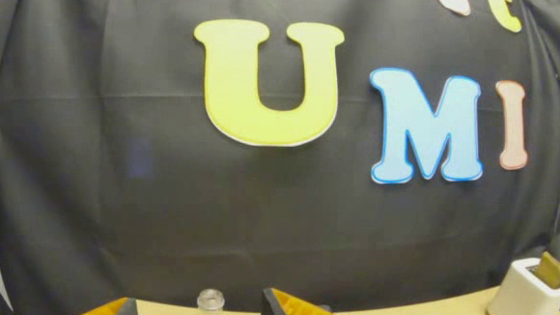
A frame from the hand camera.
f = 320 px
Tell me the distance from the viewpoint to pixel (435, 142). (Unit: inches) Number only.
29.5

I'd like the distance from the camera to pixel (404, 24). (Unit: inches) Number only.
29.1

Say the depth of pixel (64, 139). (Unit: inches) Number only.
22.2

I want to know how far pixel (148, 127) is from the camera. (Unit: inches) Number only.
24.1

